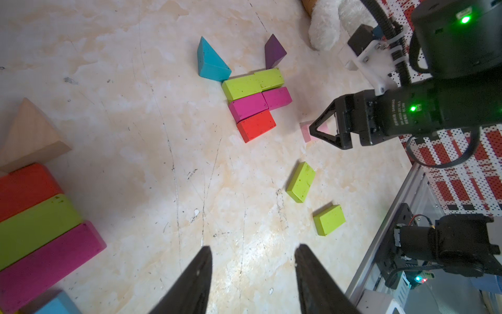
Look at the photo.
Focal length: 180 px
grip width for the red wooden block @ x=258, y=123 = 3.0 centimeters
